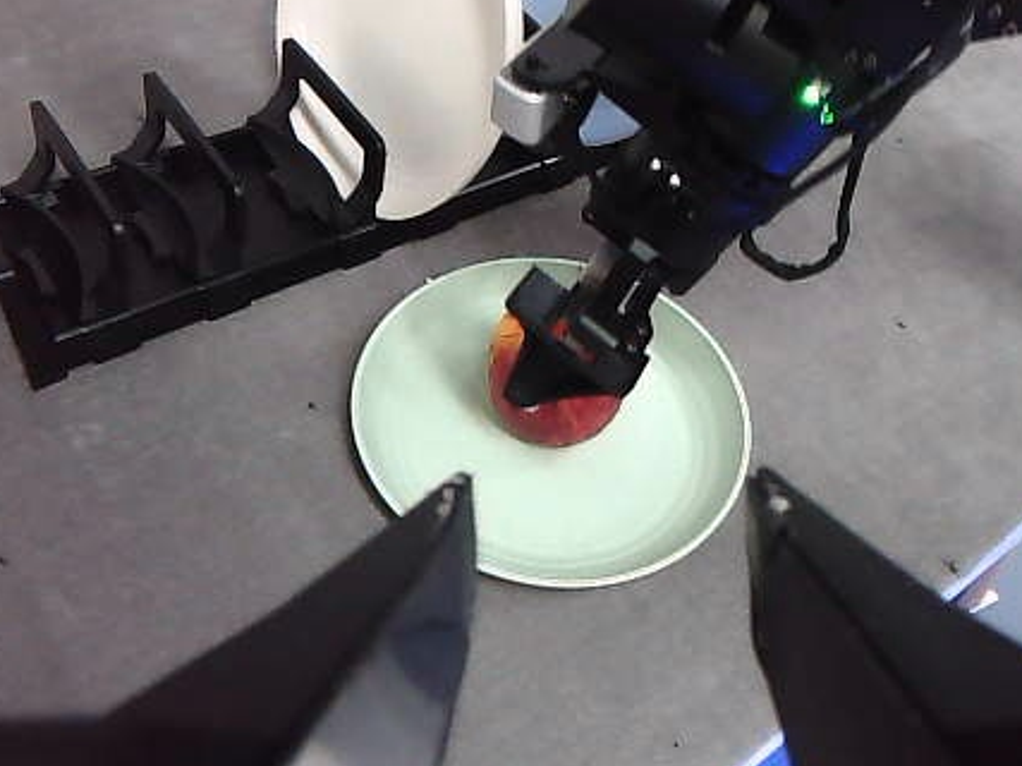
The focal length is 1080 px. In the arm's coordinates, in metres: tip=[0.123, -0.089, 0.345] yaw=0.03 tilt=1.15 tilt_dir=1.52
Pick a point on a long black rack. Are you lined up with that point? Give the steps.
Long black rack: pixel (120, 226)
Where the gripper would land, going straight down: below the picture
Offset right in the picture ≈ -0.183 m
Offset up in the picture ≈ 0.303 m
Picture right, in the arm's axes = (cos(yaw), sin(yaw)) = (cos(0.03), sin(0.03)) = (1.000, 0.030)
Picture up, in the arm's axes = (-sin(yaw), cos(yaw)) = (-0.030, 1.000)
Move = offset right * picture right + offset up * picture up = -0.183 * (1.000, 0.030) + 0.303 * (-0.030, 1.000) = (-0.192, 0.298) m
Target = tip + move = (0.123, -0.089) + (-0.192, 0.298) = (-0.069, 0.209) m
Length of the move = sqrt((-0.192)^2 + 0.298^2) = 0.354 m
Lined up (within 0.02 m)? 0.354 >= 0.02, so no
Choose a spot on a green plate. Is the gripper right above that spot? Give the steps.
Green plate: pixel (668, 479)
Where the gripper would land, going straight down: below the picture
Offset right in the picture ≈ 0.089 m
Offset up in the picture ≈ 0.243 m
Picture right, in the arm's axes = (cos(yaw), sin(yaw)) = (cos(0.03), sin(0.03)) = (1.000, 0.030)
Picture up, in the arm's axes = (-sin(yaw), cos(yaw)) = (-0.030, 1.000)
Move = offset right * picture right + offset up * picture up = 0.089 * (1.000, 0.030) + 0.243 * (-0.030, 1.000) = (0.082, 0.246) m
Target = tip + move = (0.123, -0.089) + (0.082, 0.246) = (0.205, 0.157) m
Length of the move = sqrt(0.082^2 + 0.246^2) = 0.259 m
Lined up (within 0.02 m)? 0.259 >= 0.02, so no
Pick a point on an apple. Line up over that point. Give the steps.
Apple: pixel (551, 408)
Where the gripper would land, going straight down: below the picture
Offset right in the picture ≈ 0.023 m
Offset up in the picture ≈ 0.244 m
Picture right, in the arm's axes = (cos(yaw), sin(yaw)) = (cos(0.03), sin(0.03)) = (1.000, 0.030)
Picture up, in the arm's axes = (-sin(yaw), cos(yaw)) = (-0.030, 1.000)
Move = offset right * picture right + offset up * picture up = 0.023 * (1.000, 0.030) + 0.244 * (-0.030, 1.000) = (0.016, 0.245) m
Target = tip + move = (0.123, -0.089) + (0.016, 0.245) = (0.139, 0.156) m
Length of the move = sqrt(0.016^2 + 0.245^2) = 0.246 m
Lined up to begin with (within 0.02 m)? 0.246 >= 0.02, so no
